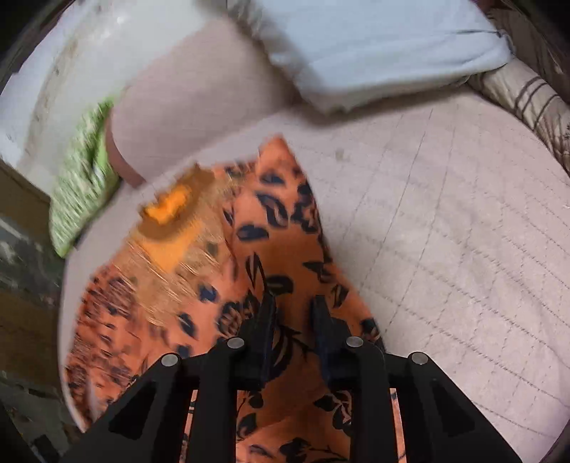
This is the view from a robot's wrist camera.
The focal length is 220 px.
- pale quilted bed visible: true
